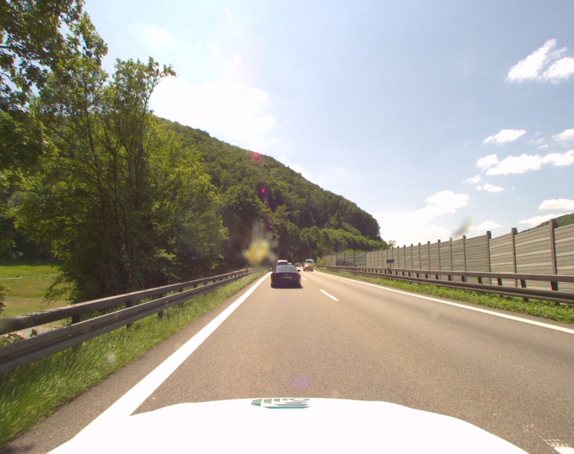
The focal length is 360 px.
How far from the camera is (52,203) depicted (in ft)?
57.3

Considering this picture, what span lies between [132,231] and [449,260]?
2214 centimetres

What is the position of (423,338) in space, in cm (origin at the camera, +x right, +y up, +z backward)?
(270, -220, -707)

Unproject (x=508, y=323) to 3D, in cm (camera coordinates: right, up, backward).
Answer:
(539, -234, -881)

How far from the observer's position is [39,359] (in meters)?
4.15

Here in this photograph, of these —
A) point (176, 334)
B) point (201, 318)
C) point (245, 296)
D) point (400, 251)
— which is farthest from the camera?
point (400, 251)

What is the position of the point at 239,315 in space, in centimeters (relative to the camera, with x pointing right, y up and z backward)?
(-145, -266, -1078)

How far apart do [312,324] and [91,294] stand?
15681 millimetres

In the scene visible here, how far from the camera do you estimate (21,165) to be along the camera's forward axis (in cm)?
603

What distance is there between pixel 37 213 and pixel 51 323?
16458 millimetres

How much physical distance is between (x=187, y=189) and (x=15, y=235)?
2468cm

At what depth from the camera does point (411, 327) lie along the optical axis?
8.38 m

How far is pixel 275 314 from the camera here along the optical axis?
10.7m

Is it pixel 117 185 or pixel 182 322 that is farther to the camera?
pixel 117 185

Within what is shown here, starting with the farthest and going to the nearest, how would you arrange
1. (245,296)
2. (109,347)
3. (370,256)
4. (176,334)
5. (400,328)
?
(370,256) → (245,296) → (400,328) → (176,334) → (109,347)

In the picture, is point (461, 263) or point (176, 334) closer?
point (176, 334)

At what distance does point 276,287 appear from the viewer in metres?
22.8

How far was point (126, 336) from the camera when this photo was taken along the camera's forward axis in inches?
250

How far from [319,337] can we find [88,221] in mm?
16491

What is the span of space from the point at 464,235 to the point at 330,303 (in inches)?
620

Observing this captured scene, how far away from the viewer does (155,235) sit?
22.3 m

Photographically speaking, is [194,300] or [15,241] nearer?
[15,241]

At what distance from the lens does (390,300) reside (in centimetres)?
1481
